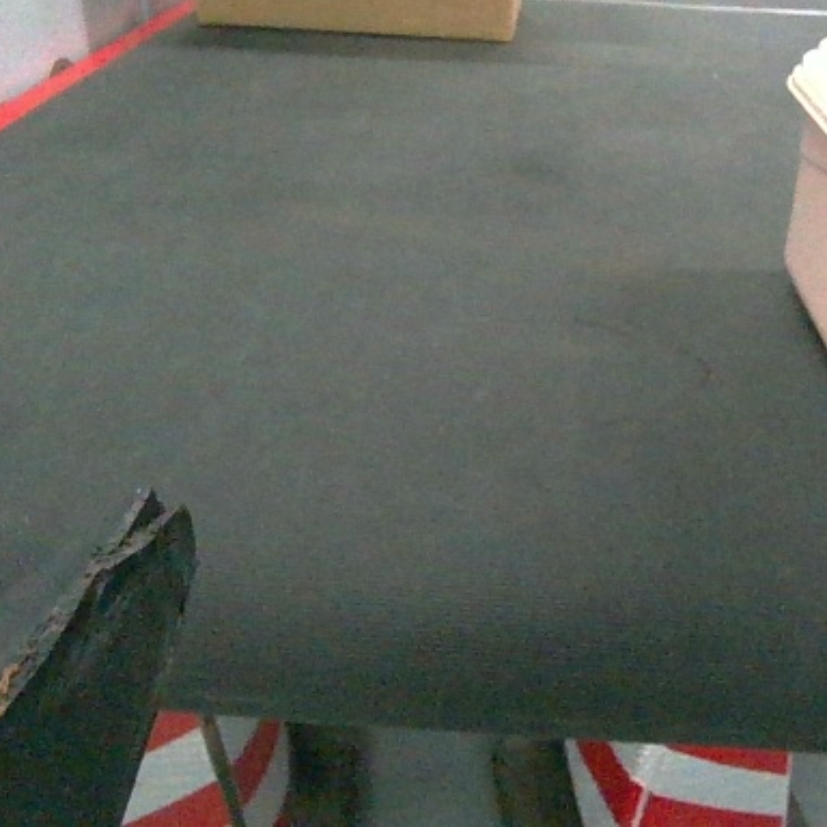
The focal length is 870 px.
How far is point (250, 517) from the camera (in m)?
0.409
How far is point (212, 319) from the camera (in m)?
0.557
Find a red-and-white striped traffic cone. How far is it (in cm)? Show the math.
Pixel: (629, 785)
Endpoints: (573, 783), (787, 783)
Size in pixels = 787 − 573 = 214 px
True size ≈ 23.2 cm
Depth = focal length × true size ÷ size in pixels = 870 × 23.2 ÷ 214 = 94.3 cm
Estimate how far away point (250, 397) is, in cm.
48.7
